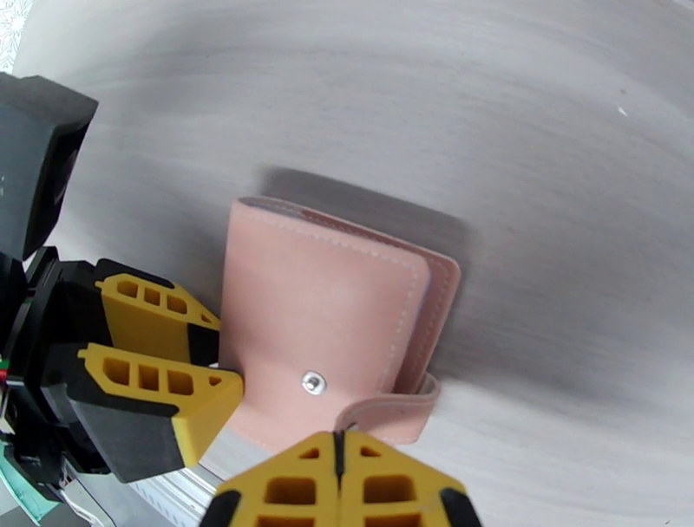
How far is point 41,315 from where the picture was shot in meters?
0.092

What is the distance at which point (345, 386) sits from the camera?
4.34 inches

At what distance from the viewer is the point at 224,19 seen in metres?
0.123

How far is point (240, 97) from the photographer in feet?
0.418

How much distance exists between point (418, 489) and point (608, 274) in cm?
8.2

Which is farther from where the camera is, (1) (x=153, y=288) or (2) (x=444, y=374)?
(1) (x=153, y=288)

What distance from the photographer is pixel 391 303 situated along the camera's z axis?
0.325ft

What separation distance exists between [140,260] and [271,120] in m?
0.108

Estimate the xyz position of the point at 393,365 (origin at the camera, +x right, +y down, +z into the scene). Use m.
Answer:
(0.014, 0.028, 0.104)

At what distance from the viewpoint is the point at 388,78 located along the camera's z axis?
4.10 inches

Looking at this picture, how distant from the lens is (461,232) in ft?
0.348

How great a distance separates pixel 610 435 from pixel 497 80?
0.130m

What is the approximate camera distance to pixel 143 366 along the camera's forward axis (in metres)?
0.106

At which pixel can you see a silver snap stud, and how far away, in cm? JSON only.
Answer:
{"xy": [312, 380], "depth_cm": 11.5}

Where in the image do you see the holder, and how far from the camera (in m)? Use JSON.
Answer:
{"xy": [321, 303], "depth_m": 0.107}

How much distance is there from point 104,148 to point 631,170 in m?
0.253

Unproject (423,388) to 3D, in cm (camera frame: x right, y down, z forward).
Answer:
(2.6, 4.0, 11.6)

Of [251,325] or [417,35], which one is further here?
[251,325]
